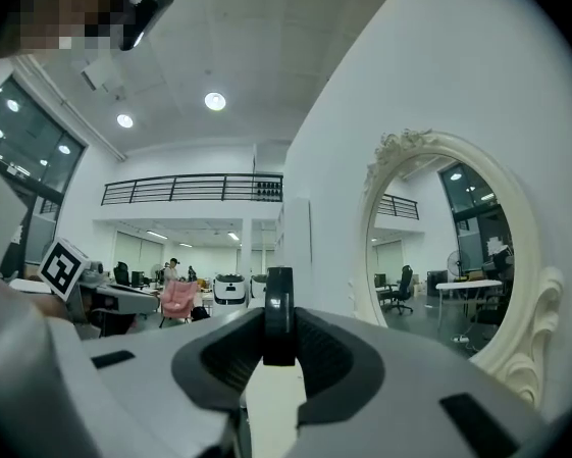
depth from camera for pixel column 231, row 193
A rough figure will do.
about 12 feet
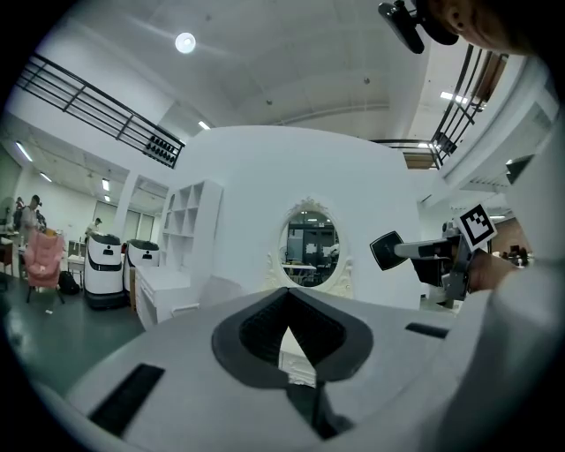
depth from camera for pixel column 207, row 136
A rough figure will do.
about 7 feet
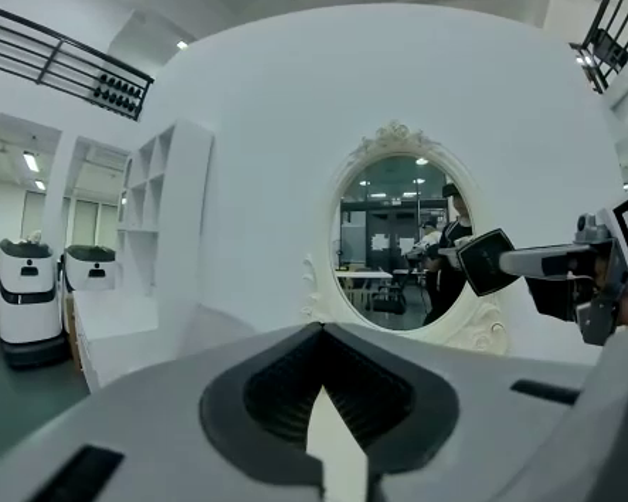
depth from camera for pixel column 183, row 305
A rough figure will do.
about 3 feet
